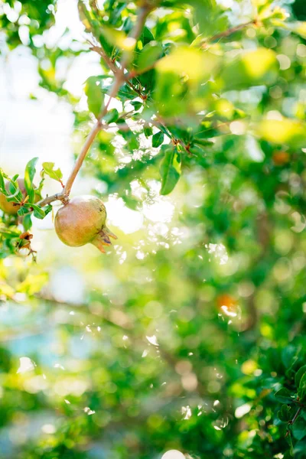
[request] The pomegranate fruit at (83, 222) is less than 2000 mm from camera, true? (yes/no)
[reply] Yes.
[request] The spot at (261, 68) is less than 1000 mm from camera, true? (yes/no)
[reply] Yes.
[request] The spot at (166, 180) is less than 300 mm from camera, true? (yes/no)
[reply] No.
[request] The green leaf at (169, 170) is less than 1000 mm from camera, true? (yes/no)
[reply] Yes.
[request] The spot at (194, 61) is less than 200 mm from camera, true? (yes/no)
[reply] No.
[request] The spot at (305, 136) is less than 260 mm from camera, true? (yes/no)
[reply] No.
